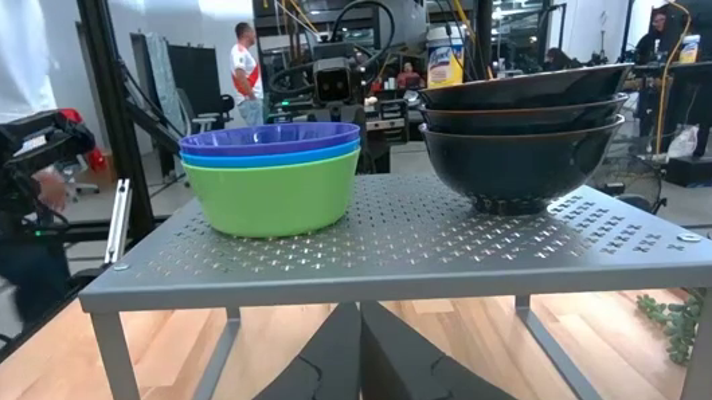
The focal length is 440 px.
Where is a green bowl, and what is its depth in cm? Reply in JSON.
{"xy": [282, 200], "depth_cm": 24.9}
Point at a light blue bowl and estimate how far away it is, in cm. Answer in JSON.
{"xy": [293, 159], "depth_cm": 23.9}
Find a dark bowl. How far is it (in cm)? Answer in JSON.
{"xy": [512, 172], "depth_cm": 23.6}
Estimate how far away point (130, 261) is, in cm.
25.0
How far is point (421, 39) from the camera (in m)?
1.294
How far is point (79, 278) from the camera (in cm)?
61.7
